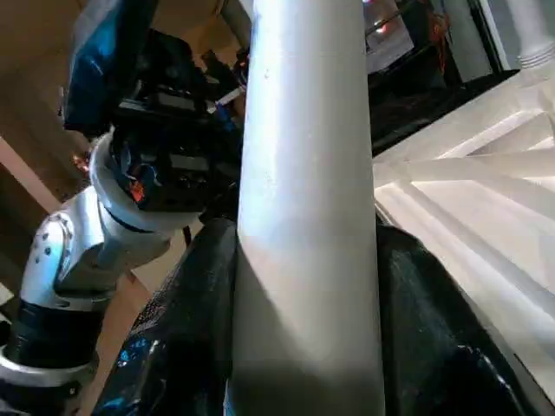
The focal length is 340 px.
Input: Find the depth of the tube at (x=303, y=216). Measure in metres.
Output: The depth is 0.093 m.
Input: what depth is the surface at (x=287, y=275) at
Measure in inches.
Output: The camera is 3.5 in from the surface at (x=287, y=275).
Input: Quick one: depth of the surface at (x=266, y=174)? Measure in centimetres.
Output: Somewhere near 9.9 cm.
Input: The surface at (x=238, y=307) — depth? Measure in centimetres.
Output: 9.3 cm from the camera.
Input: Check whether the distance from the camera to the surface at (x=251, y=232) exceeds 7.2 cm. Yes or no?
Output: Yes
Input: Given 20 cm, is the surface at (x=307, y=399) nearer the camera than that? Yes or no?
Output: Yes
